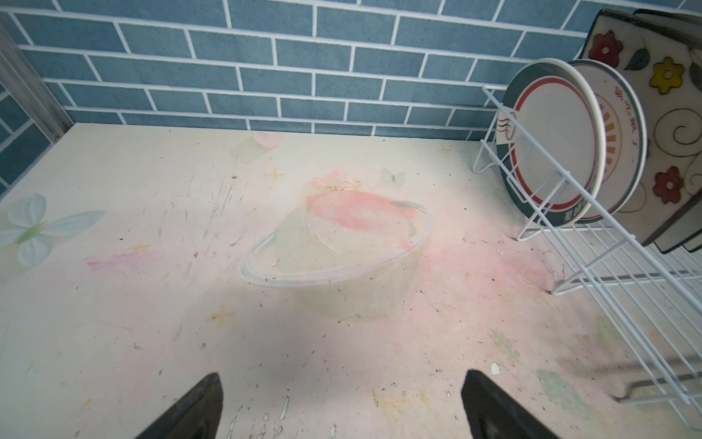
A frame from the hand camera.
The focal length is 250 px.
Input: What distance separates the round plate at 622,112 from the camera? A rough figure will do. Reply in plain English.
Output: The image puts the round plate at 622,112 at a depth of 25 centimeters.
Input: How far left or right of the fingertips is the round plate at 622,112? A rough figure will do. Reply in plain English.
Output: Laterally, the round plate at 622,112 lies away from the gripper tips by 28 centimeters to the right.
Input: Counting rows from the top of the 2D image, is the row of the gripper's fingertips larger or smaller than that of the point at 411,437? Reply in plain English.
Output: The row number is smaller for the gripper's fingertips.
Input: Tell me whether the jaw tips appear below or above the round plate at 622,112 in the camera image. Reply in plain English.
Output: In the camera image, the jaw tips are below the round plate at 622,112.
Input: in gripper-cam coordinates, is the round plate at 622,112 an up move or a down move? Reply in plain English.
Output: To face the round plate at 622,112 head-on, the arm should shift in its camera frame up.
